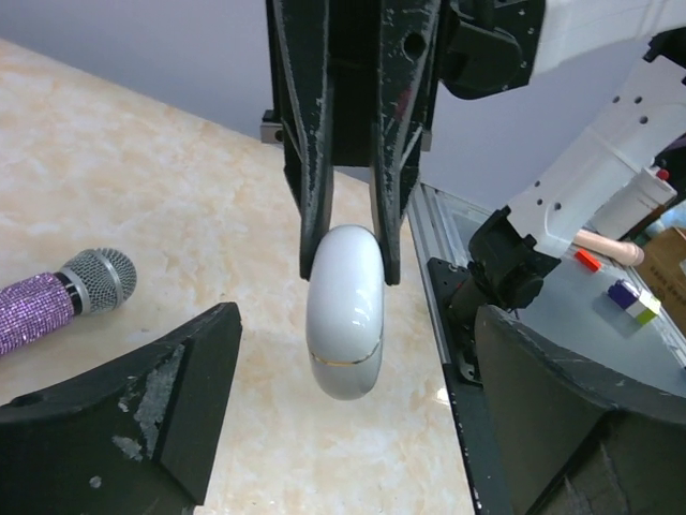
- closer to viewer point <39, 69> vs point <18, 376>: Point <18, 376>
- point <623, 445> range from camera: 0.064 m
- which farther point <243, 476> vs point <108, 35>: Point <108, 35>
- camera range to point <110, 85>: 0.619 m
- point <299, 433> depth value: 0.379 m
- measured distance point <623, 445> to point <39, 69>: 0.706 m
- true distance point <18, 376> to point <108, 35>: 0.515 m
